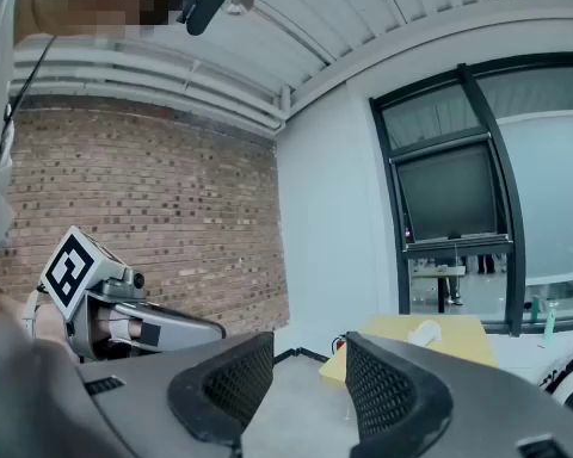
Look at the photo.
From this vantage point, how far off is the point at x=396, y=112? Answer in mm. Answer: approximately 1425 mm
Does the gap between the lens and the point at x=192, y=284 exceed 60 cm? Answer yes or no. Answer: yes
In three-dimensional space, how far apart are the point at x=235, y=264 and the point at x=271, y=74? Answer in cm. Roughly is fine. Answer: approximately 219 cm
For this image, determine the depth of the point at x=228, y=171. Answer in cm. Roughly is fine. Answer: approximately 183 cm
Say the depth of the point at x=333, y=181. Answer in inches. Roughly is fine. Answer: approximately 65 in
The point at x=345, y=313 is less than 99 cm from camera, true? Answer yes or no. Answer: no
